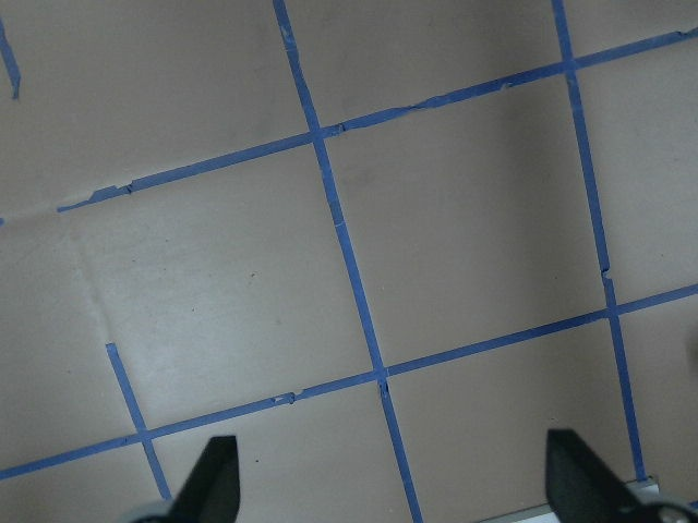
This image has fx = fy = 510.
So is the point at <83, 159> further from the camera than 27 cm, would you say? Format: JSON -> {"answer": true}
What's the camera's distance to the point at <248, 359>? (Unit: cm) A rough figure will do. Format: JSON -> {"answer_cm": 51}
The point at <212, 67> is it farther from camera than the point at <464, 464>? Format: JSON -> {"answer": false}
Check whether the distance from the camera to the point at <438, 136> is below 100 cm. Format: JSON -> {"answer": true}
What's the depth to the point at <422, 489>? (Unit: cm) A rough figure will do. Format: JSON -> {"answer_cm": 54}
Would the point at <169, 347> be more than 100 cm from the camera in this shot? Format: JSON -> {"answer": false}
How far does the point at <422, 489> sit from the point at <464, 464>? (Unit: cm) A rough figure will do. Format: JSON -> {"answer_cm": 5}
